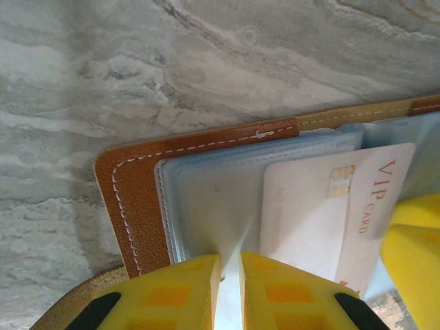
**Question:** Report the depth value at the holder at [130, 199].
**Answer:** 7.3 cm

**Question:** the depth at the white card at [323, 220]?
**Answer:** 9.4 cm

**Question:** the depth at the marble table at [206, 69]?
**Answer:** 6.8 cm

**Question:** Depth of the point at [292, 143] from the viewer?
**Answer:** 7.9 cm

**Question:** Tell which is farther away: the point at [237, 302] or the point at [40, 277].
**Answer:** The point at [237, 302]

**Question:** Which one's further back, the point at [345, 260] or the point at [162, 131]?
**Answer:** The point at [345, 260]

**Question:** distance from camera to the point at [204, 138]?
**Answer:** 7.3 cm

